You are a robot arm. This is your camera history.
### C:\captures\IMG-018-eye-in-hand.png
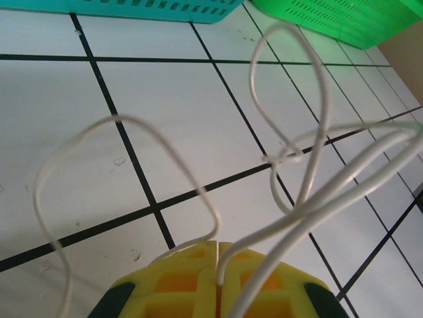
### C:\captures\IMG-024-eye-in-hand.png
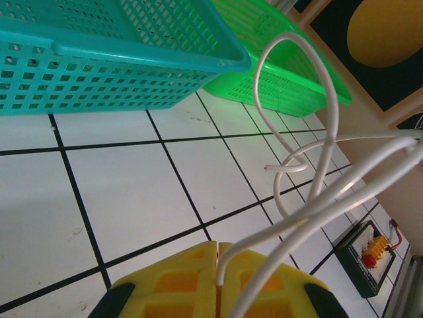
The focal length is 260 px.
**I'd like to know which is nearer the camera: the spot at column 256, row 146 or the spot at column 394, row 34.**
Closer: the spot at column 256, row 146

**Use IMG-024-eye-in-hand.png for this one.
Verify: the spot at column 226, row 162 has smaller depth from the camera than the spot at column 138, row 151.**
no

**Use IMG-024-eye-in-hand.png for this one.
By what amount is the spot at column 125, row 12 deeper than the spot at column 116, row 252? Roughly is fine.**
0.16 metres behind.

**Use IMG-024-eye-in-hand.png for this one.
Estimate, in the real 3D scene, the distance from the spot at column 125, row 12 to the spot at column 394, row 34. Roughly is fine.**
They're about 0.59 metres apart.

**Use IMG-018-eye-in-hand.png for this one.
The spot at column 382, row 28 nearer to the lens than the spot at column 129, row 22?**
no

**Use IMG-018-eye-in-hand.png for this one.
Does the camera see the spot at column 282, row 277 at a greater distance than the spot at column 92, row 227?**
no

